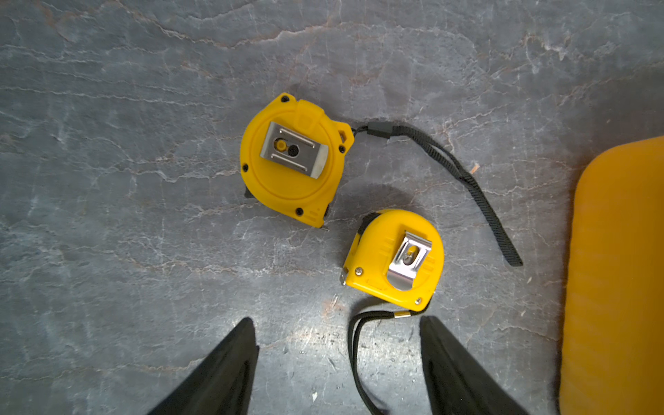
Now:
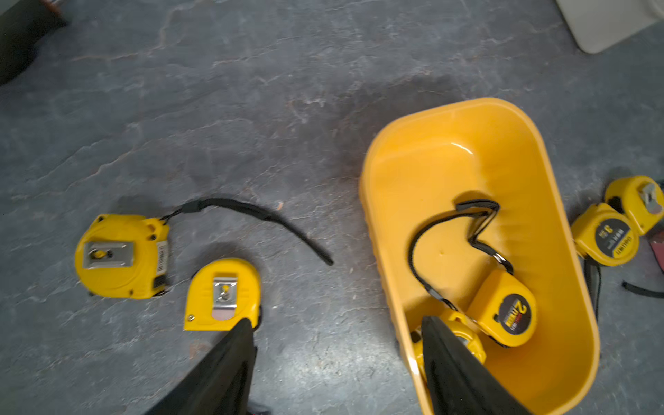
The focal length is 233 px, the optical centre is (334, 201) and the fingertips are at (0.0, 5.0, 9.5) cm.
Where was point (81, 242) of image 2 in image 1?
[259, 119]
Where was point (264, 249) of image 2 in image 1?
[441, 216]
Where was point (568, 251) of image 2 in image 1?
out of view
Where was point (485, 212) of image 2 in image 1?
out of view
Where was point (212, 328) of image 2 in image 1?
[381, 294]
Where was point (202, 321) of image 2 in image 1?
[372, 281]
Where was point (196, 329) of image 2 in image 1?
[362, 288]
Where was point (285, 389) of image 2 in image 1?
[415, 393]
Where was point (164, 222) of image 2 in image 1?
[350, 135]
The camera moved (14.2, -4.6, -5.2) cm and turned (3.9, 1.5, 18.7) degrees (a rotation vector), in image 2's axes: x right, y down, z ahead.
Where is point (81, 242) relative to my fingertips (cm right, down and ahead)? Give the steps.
Match in image 1: (259, 119)
Lens distortion: small
Without the rotation = (259, 119) rotated by (-3.9, -1.5, -18.7) degrees = (234, 164)
Shift in x = 234 - 81 = 153 px
Pixels from centre = 234 - 334 = -100 px
Depth = (focal length * move right - pixels from centre * move ahead) / shift = (233 * 14.2 - (-100) * (-5.2)) / 153 = (3308.6 - 520) / 153 = 2788.6 / 153 = 18.2 cm
Right of the camera: about -19.9 cm
Down from the camera: about 3.0 cm
Offset = (right, down, depth) - fingertips = (-19.9, 3.0, 18.2) - (0.0, 5.0, 9.5) = (-19.9, -2.0, 8.7) cm
Would the fingertips close on that exact spot? no
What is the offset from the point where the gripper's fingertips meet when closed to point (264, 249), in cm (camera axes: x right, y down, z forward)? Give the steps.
Match in image 1: (441, 216)
Lens distortion: small
Without the rotation = (441, 216) rotated by (-3.9, -1.5, -18.7) degrees = (436, 198)
Shift in x = 436 - 264 = 172 px
Pixels from centre = 436 - 334 = 102 px
Depth = (focal length * move right - pixels from centre * move ahead) / shift = (233 * 14.2 - 102 * (-5.2)) / 172 = (3308.6 - (-530.4)) / 172 = 3839 / 172 = 22.3 cm
Right of the camera: about -6.8 cm
Down from the camera: about 4.3 cm
Offset = (right, down, depth) - fingertips = (-6.8, 4.3, 22.3) - (0.0, 5.0, 9.5) = (-6.8, -0.7, 12.8) cm
Would the fingertips close on that exact spot? no
